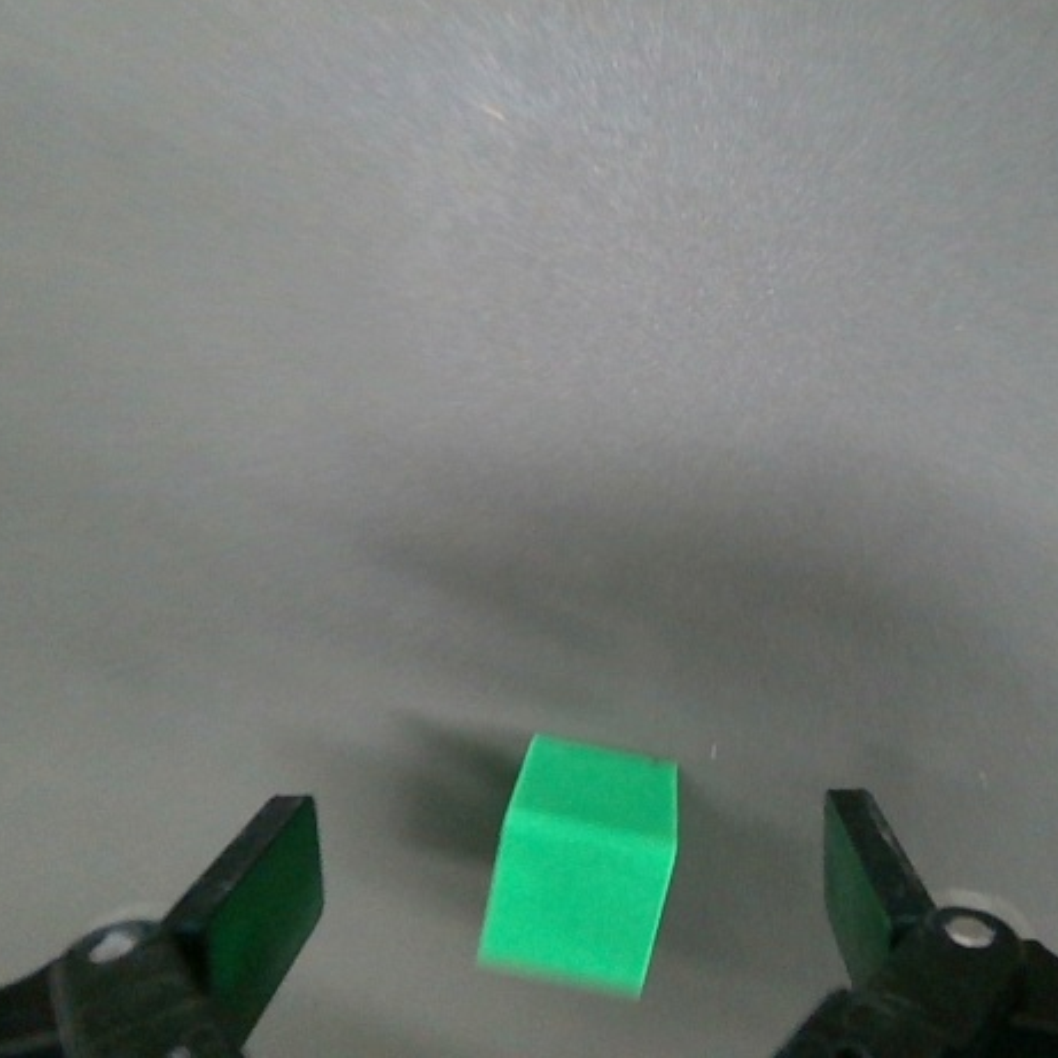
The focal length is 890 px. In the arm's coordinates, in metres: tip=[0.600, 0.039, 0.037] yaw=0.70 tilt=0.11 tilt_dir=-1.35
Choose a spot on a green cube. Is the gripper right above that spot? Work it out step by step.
Green cube: pixel (579, 866)
Spot straight below the gripper: (577, 841)
Gap right in the image ≈ 0.000 m
Gap up in the image ≈ -0.004 m
Image right, in the arm's axes = (cos(yaw), sin(yaw)) = (cos(0.70), sin(0.70)) = (0.765, 0.644)
Image up, in the arm's axes = (-sin(yaw), cos(yaw)) = (-0.644, 0.765)
Move = gap right × image right + gap up × image up = 0.000 × (0.765, 0.644) + (-0.004) × (-0.644, 0.765) = (0.003, -0.003) m
Goal = tip + move = (0.600, 0.039) + (0.003, -0.003) = (0.603, 0.036) m
Distance to move = √(0.003² + (-0.003)²) = 0.004 m
Lined up (within 0.02 m)? 0.004 < 0.02, so yes
